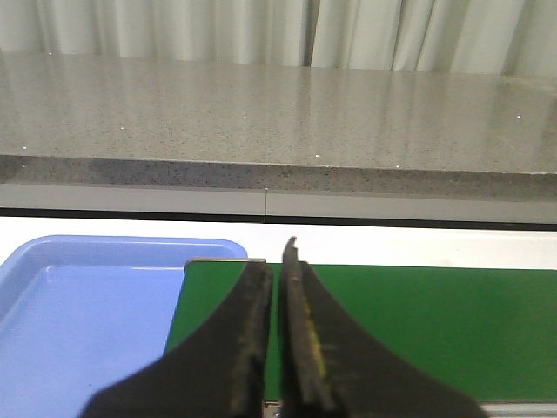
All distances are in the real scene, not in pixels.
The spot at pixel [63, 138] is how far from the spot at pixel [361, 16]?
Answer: approx. 735 millimetres
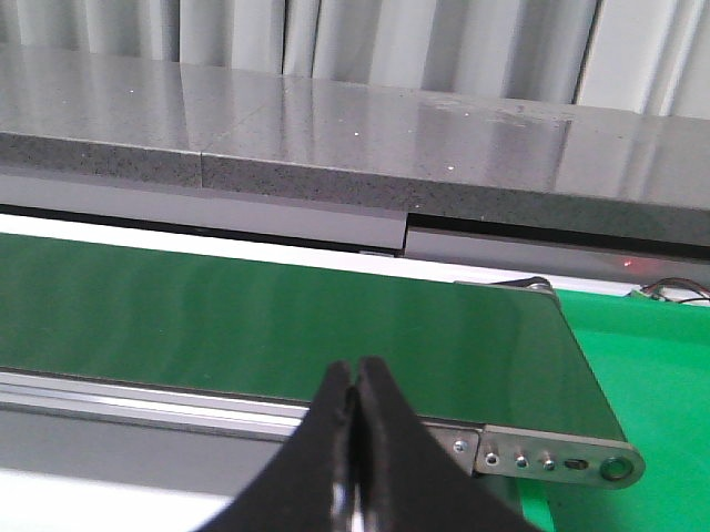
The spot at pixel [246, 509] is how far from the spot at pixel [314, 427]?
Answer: approx. 22 millimetres
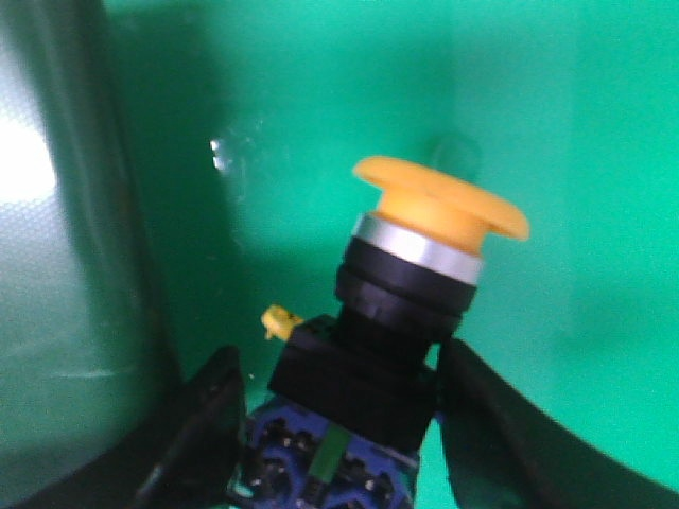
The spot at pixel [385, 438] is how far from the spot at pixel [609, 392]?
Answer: approx. 129 millimetres
